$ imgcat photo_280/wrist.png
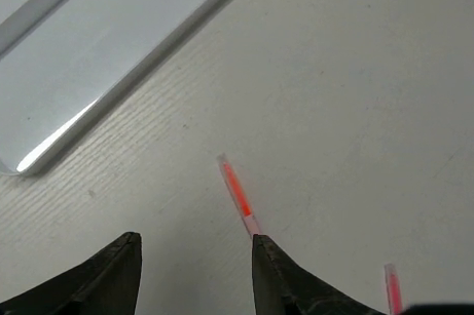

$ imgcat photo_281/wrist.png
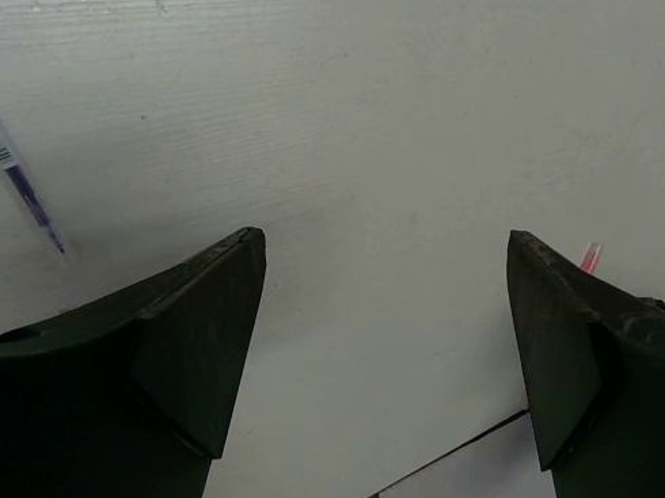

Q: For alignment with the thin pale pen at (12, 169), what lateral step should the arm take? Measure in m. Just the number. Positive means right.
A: -0.166
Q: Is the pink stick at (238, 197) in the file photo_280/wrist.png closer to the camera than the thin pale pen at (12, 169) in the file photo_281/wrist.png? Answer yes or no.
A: No.
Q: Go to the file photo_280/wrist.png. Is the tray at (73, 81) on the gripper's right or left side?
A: left
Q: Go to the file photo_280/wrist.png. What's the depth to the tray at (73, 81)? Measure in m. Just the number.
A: 0.302
